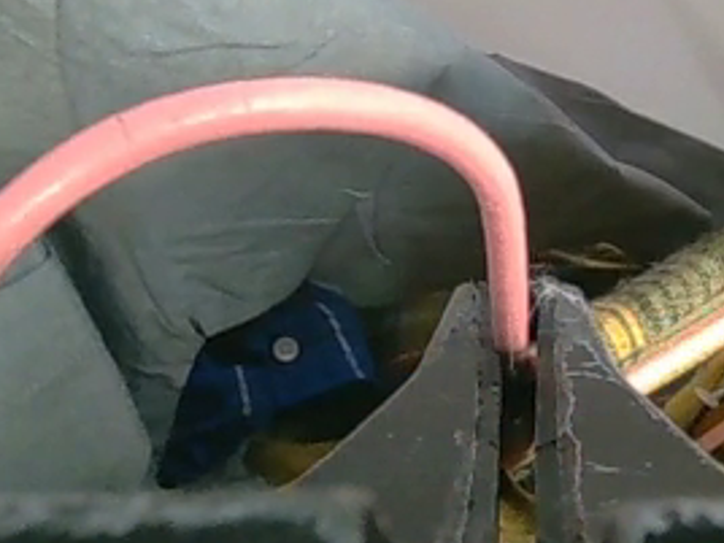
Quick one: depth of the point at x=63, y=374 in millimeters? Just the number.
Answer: 354
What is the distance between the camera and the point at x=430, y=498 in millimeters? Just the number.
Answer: 81
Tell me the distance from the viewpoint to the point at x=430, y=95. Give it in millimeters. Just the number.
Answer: 344
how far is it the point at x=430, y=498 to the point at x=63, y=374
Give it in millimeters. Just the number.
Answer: 290
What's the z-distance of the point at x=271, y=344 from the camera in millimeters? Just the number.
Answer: 513
